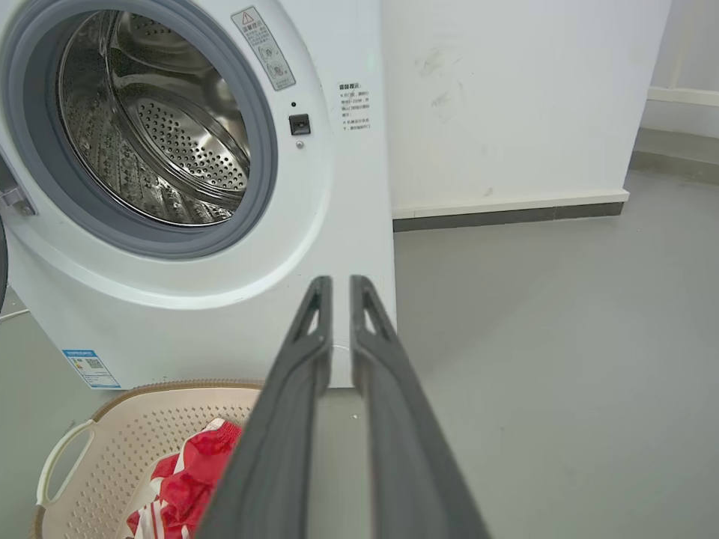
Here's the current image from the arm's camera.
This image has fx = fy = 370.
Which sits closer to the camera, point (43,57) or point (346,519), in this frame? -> point (43,57)
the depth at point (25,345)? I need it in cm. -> 88.0
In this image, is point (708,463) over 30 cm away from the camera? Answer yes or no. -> Yes.
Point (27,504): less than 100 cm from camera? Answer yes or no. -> Yes.
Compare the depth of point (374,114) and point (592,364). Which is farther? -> point (592,364)
